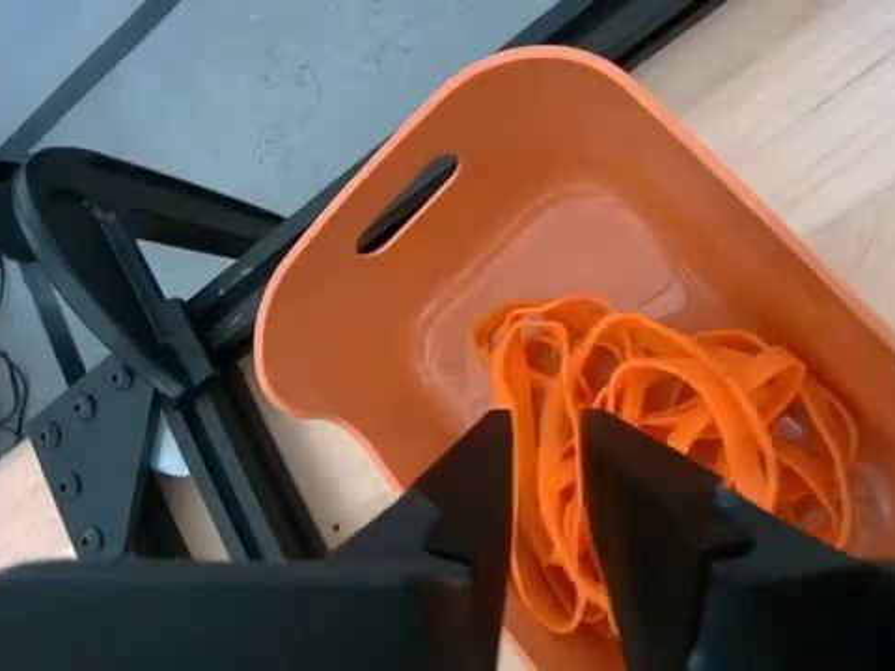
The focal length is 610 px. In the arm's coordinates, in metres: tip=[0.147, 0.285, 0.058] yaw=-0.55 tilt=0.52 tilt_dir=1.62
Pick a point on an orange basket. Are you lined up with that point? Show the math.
Orange basket: pixel (586, 204)
Where the gripper would land: (600, 424)
Error right in the picture ≈ -0.002 m
Error up in the picture ≈ 0.061 m
Picture right, in the arm's axes = (cos(yaw), sin(yaw)) = (cos(-0.55), sin(-0.55)) = (0.853, -0.523)
Picture up, in the arm's axes = (-sin(yaw), cos(yaw)) = (0.523, 0.853)
Move = error right * picture right + error up * picture up = -0.002 * (0.853, -0.523) + 0.061 * (0.523, 0.853) = (0.030, 0.053) m
Target = tip + move = (0.147, 0.285) + (0.030, 0.053) = (0.177, 0.338) m
Distance to move = sqrt(0.030^2 + 0.053^2) = 0.061 m
Lined up (within 0.02 m)? 0.061 >= 0.02, so no
